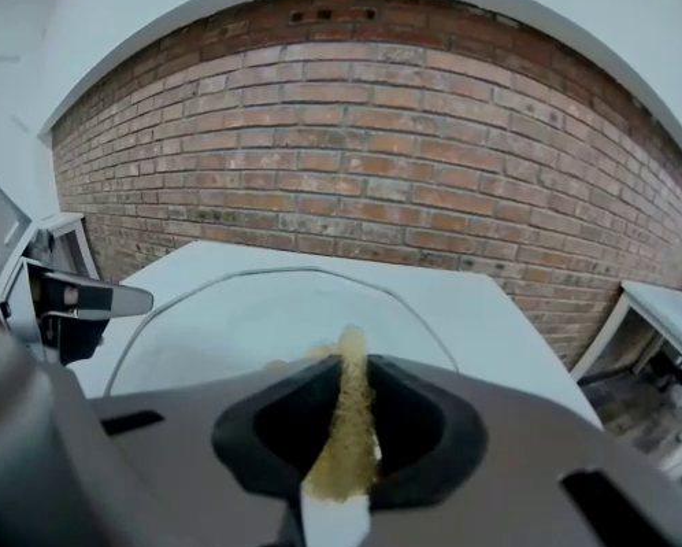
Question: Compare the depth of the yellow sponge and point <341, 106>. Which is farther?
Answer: point <341, 106>

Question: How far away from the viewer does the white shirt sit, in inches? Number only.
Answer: not in this picture

